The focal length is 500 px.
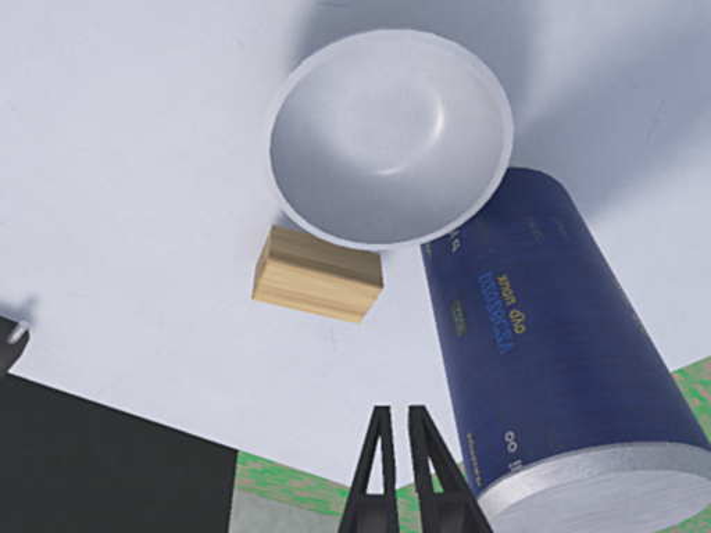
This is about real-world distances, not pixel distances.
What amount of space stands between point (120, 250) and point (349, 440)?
0.218 meters

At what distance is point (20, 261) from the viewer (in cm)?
22.6

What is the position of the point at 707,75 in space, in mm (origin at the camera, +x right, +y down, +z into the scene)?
(125, -68, 178)

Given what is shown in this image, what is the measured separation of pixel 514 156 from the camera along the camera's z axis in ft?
0.650

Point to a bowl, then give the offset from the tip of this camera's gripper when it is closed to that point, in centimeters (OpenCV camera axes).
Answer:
(386,139), offset (0.1, -8.3, 6.4)

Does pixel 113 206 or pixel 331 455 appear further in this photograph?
pixel 331 455

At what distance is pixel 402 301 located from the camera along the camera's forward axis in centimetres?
25.8

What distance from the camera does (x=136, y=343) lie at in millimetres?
272

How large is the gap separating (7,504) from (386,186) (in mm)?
494

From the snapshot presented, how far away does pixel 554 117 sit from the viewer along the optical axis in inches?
7.36

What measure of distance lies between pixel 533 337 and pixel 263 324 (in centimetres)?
15.8

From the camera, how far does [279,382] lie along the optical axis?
30.6 cm

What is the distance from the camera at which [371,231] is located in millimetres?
193

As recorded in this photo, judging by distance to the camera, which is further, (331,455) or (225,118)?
(331,455)

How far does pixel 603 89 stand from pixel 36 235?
233 millimetres

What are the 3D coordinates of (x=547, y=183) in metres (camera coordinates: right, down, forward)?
(0.074, -0.032, 0.192)

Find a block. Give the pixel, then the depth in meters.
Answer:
[317, 276], 0.209 meters

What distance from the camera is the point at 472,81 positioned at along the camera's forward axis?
15.7 cm

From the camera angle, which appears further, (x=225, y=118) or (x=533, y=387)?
(x=225, y=118)

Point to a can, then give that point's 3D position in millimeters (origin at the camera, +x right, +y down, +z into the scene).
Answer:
[557,375], at (53, 29, 132)
